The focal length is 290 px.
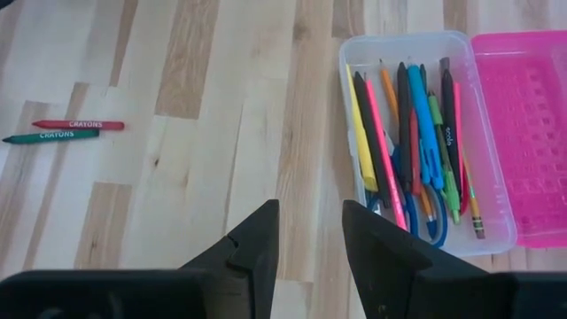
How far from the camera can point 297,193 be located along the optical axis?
0.285 meters

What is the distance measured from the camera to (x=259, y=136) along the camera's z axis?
0.971 feet

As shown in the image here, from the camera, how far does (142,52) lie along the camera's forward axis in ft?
1.014

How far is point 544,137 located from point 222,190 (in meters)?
0.345

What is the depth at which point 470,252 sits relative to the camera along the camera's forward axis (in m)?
0.260

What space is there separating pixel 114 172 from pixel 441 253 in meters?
0.295

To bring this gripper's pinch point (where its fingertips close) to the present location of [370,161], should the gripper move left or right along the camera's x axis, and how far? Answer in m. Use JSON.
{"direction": "right", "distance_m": 0.072}

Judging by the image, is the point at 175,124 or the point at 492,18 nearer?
the point at 175,124

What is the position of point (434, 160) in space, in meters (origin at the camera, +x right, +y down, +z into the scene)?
(0.140, -0.001, 0.265)

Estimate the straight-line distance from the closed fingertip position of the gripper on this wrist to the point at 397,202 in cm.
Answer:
18.0

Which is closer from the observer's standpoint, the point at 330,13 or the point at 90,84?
the point at 90,84

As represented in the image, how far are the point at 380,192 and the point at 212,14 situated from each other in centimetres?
26.5

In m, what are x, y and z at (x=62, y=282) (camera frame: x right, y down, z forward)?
(-0.027, 0.015, 0.034)

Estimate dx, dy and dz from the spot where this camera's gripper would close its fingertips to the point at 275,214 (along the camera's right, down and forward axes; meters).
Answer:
(-0.013, -0.002, -0.018)

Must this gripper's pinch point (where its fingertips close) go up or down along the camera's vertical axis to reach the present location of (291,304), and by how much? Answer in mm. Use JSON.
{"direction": "down", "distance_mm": 113}

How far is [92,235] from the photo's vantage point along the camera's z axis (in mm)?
267

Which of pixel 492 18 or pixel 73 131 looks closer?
pixel 73 131

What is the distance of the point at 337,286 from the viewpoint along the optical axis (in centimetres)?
26.8

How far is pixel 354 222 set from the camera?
0.090 m

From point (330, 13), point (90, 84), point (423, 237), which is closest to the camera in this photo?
point (423, 237)

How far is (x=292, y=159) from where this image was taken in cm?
29.2

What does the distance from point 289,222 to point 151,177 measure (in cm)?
14.2

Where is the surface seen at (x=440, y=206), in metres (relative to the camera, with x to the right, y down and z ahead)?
(0.145, 0.042, 0.264)

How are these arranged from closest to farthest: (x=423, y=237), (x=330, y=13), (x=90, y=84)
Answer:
1. (x=423, y=237)
2. (x=90, y=84)
3. (x=330, y=13)

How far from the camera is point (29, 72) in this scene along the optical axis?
0.298 meters

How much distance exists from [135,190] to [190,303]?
0.908 ft

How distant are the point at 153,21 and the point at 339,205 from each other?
0.284 meters
